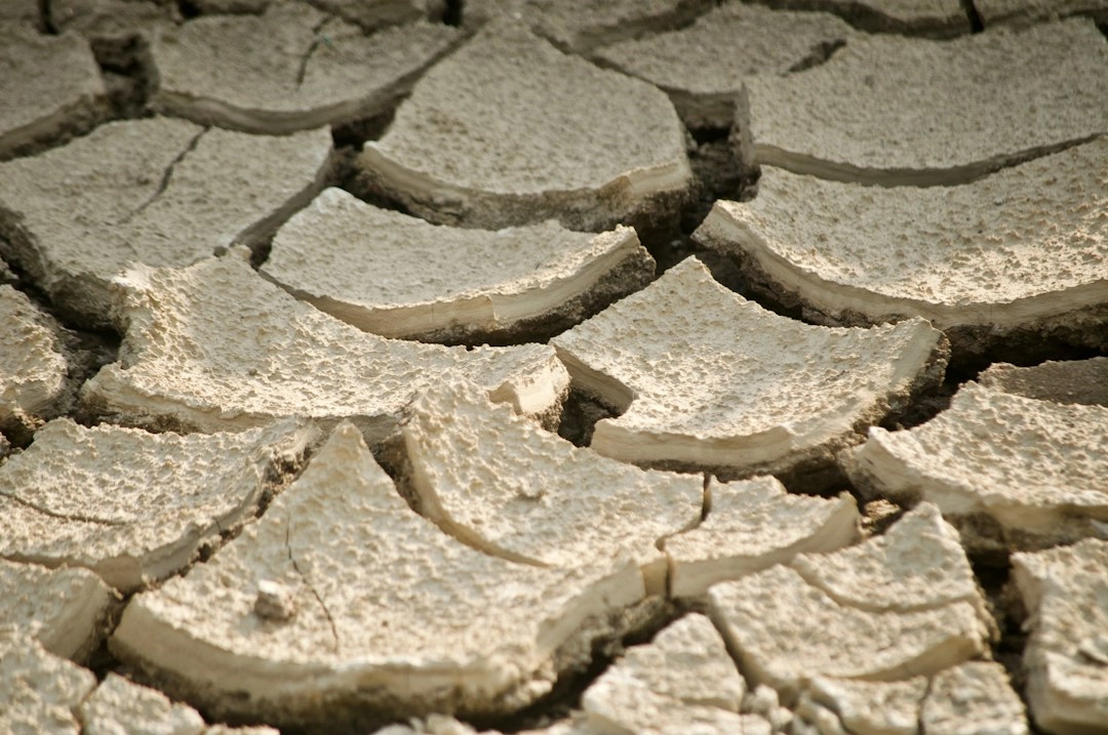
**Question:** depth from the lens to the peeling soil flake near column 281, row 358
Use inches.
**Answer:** ~28.1 inches

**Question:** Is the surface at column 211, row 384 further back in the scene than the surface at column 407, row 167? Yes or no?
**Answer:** No

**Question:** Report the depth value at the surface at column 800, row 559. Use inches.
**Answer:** ~23.0 inches

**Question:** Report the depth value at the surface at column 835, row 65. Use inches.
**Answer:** ~34.9 inches

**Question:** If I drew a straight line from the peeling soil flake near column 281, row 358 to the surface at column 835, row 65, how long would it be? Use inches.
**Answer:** ~12.7 inches

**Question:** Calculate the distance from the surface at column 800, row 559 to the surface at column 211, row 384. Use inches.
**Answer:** ~9.3 inches

